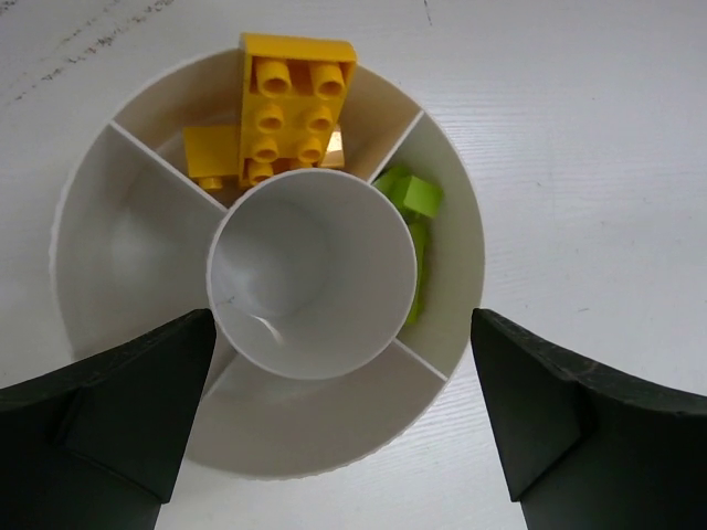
> Looking at the picture, what's the actual width of the small lime-green plastic brick located at (415,195)? Use meters.
about 0.014 m
> So how long's the small lime-green plastic brick located at (415,195)? Use meters.
about 0.021 m
> Range to the small lime-green plastic brick located at (415,195)? Use meters.
about 0.179 m
